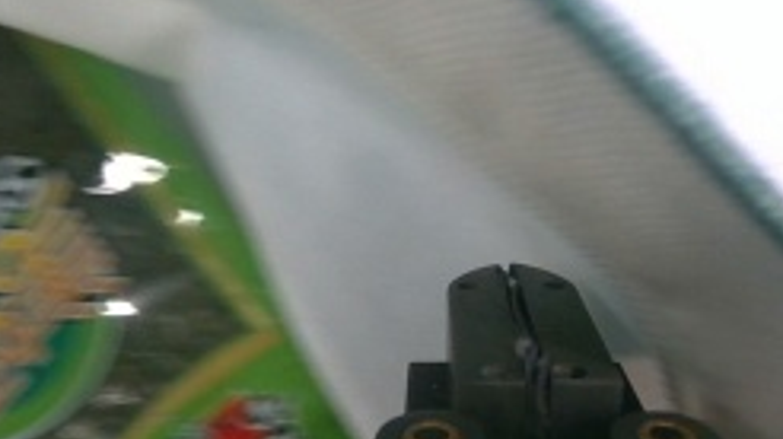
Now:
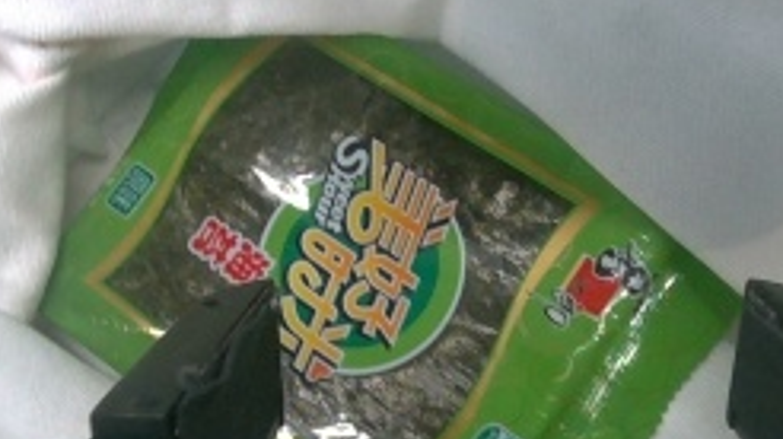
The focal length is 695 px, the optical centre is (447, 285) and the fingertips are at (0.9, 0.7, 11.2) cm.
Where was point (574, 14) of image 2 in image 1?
[313, 131]
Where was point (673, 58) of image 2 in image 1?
[385, 227]
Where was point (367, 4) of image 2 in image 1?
[84, 19]
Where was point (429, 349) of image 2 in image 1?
out of view
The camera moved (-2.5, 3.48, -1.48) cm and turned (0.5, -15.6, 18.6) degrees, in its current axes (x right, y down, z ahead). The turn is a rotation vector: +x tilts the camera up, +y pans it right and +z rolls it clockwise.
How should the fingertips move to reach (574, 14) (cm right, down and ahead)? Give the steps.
Same point in image 1: (313, 131)
Lens distortion: small
With the camera's turn undone = (313, 131) rotated by (-0.5, 15.6, -18.6) degrees = (461, 160)
Disparity in y = 160 - 14 = 146 px
Pixels from centre = 160 - 285 = -125 px
Depth = (focal length · move down - pixels from centre · move ahead) / disparity = (695 · 3.48 - (-125) · (-1.48)) / 146 = (2418.6 - 185) / 146 = 2233.6 / 146 = 15.3 cm
Right of the camera = (x - centre x) · depth / focal length = (574 - 447) · 15.3 / 695 = 2.8 cm
Down from the camera = (y - centre y) · depth / focal length = (14 - 285) · 15.3 / 695 = -6.0 cm
Offset = (right, down, depth) - fingertips = (2.8, -6.0, 15.3) - (0.9, 0.7, 11.2) = (1.9, -6.7, 4.1) cm
Is that point where the fingertips would close? no
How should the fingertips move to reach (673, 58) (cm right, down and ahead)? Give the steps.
Same point in image 1: (385, 227)
Lens distortion: small
With the camera's turn undone = (385, 227) rotated by (-0.5, 15.6, -18.6) degrees = (558, 225)
Disparity in y = 225 - 58 = 167 px
Pixels from centre = 225 - 285 = -60 px
Depth = (focal length · move down - pixels from centre · move ahead) / disparity = (695 · 3.48 - (-60) · (-1.48)) / 167 = (2418.6 - 88.8) / 167 = 2329.8 / 167 = 14.0 cm
Right of the camera = (x - centre x) · depth / focal length = (673 - 447) · 14.0 / 695 = 4.6 cm
Down from the camera = (y - centre y) · depth / focal length = (58 - 285) · 14.0 / 695 = -4.6 cm
Offset = (right, down, depth) - fingertips = (4.6, -4.6, 14.0) - (0.9, 0.7, 11.2) = (3.7, -5.3, 2.8) cm
Is that point where the fingertips would close? no
